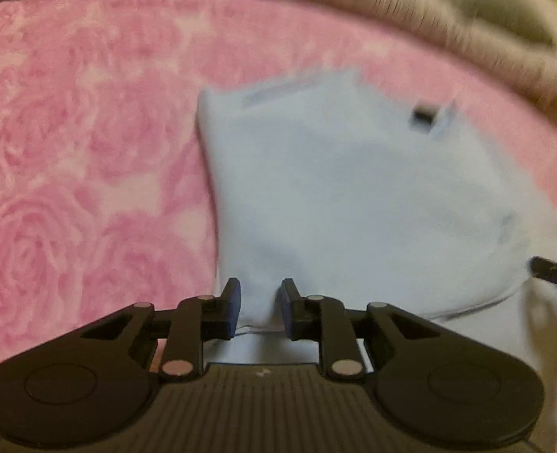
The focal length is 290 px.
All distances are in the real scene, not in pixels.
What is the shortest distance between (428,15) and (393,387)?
582 millimetres

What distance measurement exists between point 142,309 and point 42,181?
0.611ft

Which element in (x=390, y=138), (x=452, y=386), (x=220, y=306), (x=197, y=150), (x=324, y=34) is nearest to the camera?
(x=452, y=386)

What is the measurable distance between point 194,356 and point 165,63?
30.1cm

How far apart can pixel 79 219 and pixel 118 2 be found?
369 mm

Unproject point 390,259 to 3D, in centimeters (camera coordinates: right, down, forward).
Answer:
(8.6, 2.5, 21.2)

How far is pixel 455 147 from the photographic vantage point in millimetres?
316

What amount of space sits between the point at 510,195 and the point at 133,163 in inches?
18.08

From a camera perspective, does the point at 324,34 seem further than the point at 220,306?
Yes

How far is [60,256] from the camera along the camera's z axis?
0.166m

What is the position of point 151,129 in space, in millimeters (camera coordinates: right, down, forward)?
(-109, -84, 227)

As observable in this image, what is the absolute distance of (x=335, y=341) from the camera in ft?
0.256

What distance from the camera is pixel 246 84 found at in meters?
0.271

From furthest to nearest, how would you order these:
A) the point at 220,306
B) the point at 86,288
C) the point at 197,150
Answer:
the point at 197,150 > the point at 86,288 > the point at 220,306

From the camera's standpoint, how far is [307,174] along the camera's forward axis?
0.233 metres

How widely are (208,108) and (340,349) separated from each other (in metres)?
0.225

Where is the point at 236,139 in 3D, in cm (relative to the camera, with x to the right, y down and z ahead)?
(-3.4, -7.0, 22.7)

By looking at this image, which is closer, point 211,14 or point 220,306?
point 220,306

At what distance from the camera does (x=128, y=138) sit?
21.8cm

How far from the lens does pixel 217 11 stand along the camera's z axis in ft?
1.045

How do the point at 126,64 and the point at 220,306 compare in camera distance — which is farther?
the point at 126,64

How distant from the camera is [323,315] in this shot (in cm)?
9.7

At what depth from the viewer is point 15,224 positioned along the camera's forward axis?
16.2 centimetres
